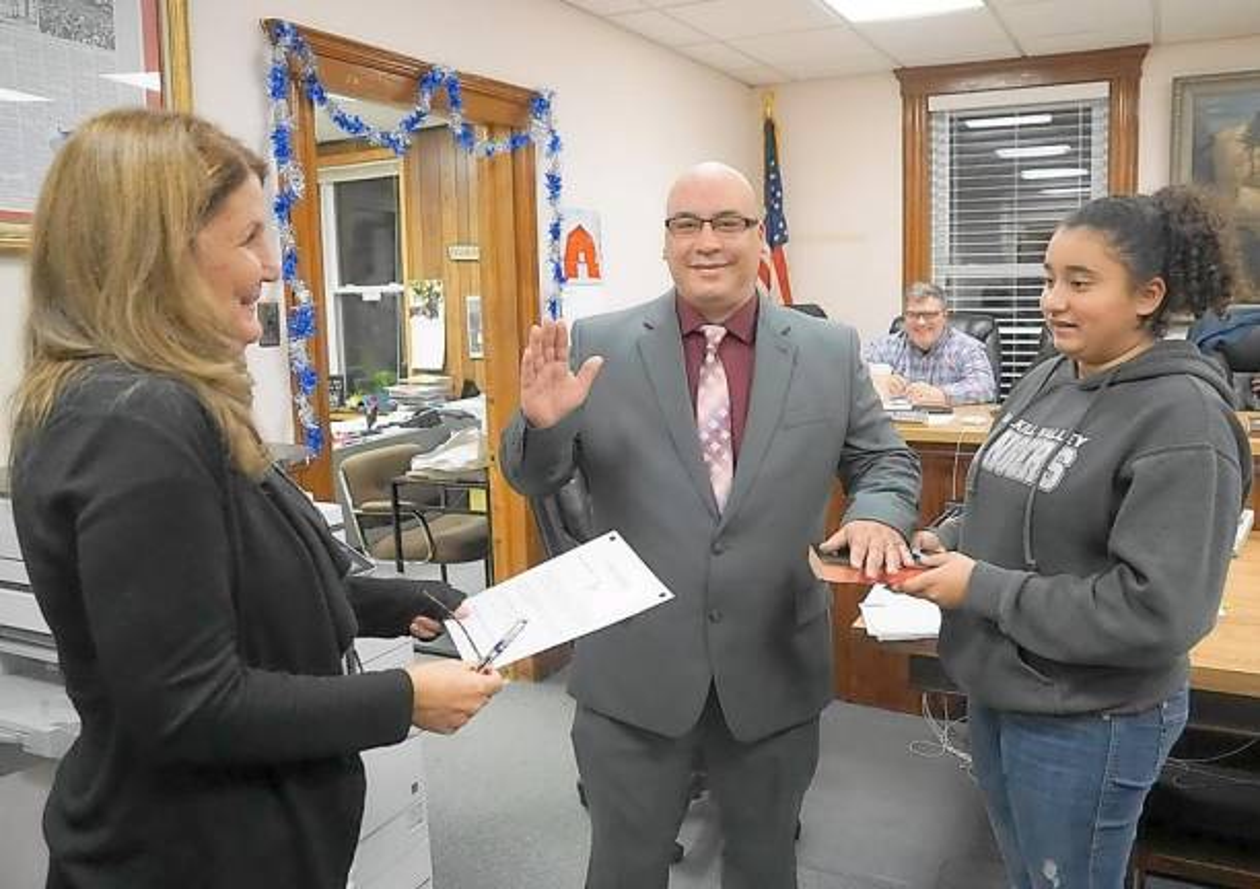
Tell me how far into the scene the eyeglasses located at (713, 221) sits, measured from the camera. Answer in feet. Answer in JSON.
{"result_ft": 9.4}

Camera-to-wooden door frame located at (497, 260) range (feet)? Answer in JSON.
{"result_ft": 15.6}

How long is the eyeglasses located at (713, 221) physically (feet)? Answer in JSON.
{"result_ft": 0.5}

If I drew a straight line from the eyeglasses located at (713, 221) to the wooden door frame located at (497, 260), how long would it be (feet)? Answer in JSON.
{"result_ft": 6.5}

